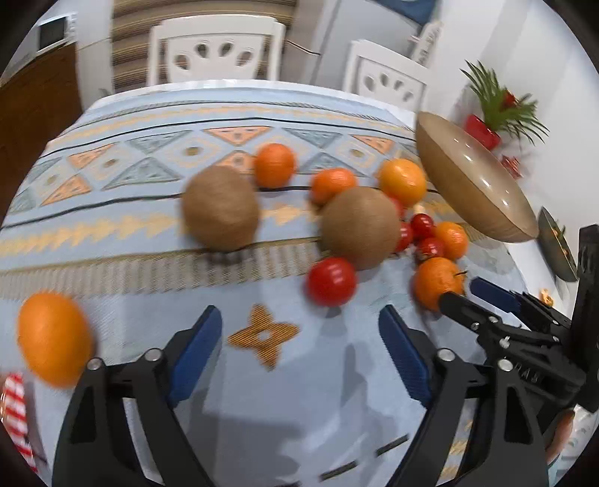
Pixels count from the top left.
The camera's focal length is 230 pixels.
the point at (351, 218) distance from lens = 15.0 centimetres
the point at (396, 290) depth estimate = 17.8 centimetres
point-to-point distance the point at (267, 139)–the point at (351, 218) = 16.4 centimetres
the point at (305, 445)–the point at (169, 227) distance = 18.0 centimetres
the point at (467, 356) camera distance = 15.5 centimetres
